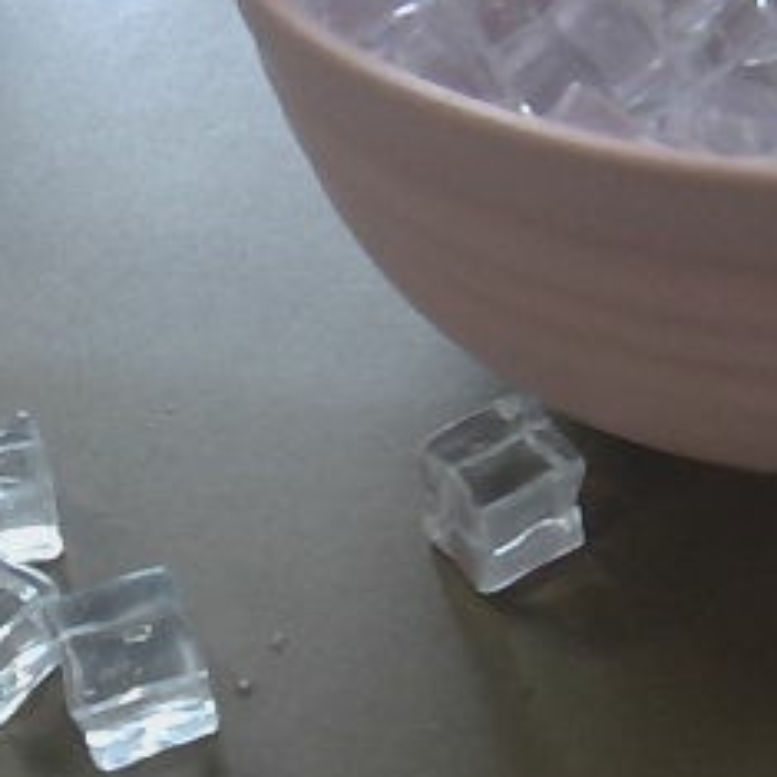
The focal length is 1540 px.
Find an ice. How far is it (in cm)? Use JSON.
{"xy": [504, 471], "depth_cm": 24.7}
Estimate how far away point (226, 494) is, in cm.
28.1
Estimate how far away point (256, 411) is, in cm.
29.3
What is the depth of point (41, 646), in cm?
25.3
